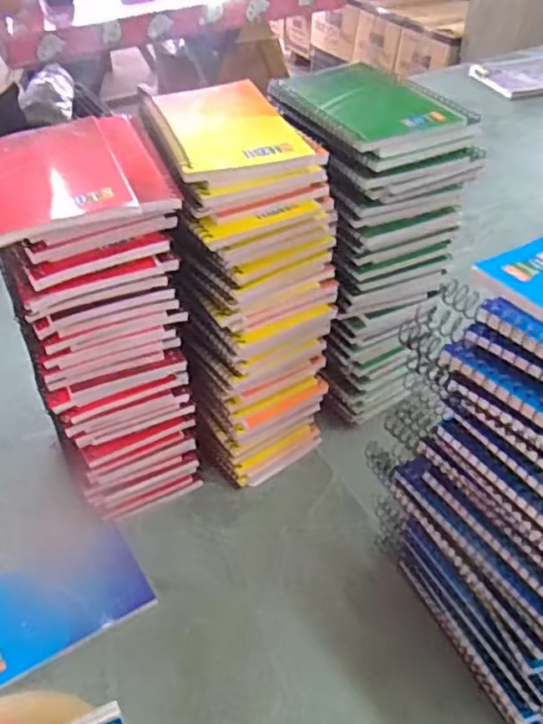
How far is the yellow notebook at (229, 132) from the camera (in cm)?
42.8
